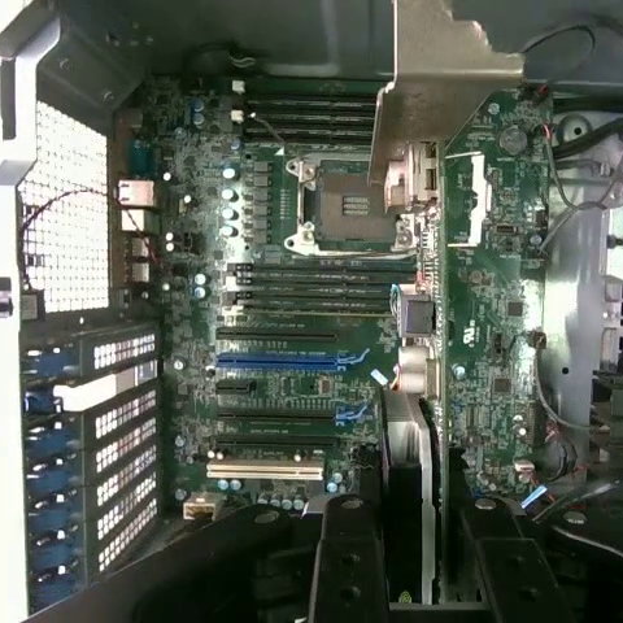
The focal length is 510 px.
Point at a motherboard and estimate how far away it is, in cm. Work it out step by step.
Position in the image: (310, 297)
Edge pixels: (142, 292), (541, 298)
Size in pixels = √((541 - 142)² + (298 - 292)²) = 399 px
Actual size ≈ 29.6 cm
Depth = focal length · actual size / size in pixels = 510 · 29.6 / 399 = 37.8 cm
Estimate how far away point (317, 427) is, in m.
0.388
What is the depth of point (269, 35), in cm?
31.4
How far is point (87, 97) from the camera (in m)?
0.296
